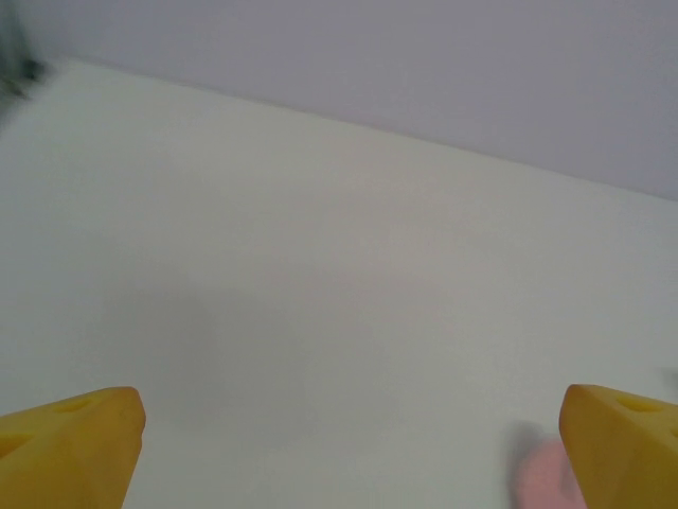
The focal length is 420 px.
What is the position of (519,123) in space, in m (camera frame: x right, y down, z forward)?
(0.216, -0.154, 0.486)

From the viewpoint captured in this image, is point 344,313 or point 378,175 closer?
point 344,313

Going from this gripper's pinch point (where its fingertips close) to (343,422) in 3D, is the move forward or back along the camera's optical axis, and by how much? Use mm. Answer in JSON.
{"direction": "forward", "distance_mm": 158}

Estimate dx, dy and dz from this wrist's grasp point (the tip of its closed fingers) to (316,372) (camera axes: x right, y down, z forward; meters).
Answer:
(-0.014, 0.041, 0.174)

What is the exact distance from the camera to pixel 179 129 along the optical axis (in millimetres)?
383

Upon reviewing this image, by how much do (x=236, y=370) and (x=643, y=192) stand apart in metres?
0.556

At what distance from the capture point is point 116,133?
35.9cm

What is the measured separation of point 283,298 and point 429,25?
0.314 metres

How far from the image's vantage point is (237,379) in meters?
0.252

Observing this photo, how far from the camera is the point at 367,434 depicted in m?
0.250

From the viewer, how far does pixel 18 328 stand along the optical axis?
238 millimetres

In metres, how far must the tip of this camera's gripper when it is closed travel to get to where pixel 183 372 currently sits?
0.183

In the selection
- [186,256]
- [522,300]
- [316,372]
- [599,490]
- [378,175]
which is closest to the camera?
[599,490]

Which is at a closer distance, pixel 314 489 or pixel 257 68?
pixel 314 489

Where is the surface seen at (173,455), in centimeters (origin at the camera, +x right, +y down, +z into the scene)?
(-8.6, 10.6, 21.8)

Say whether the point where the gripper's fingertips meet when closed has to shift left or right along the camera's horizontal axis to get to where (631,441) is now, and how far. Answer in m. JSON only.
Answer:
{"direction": "right", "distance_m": 0.048}

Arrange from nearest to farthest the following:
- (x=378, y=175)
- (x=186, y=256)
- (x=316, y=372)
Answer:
(x=316, y=372), (x=186, y=256), (x=378, y=175)

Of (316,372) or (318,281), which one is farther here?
(318,281)

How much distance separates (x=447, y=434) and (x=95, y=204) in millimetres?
295

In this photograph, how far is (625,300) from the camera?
15.24 inches

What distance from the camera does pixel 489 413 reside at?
0.917 ft

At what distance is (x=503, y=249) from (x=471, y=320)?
0.099m

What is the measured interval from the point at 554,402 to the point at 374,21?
37.8 centimetres

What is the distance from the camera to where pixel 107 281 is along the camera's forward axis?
0.888 feet

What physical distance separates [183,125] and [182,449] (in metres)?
0.287

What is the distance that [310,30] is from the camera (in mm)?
424

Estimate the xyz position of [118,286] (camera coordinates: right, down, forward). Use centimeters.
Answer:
(-14.2, 2.1, 27.0)
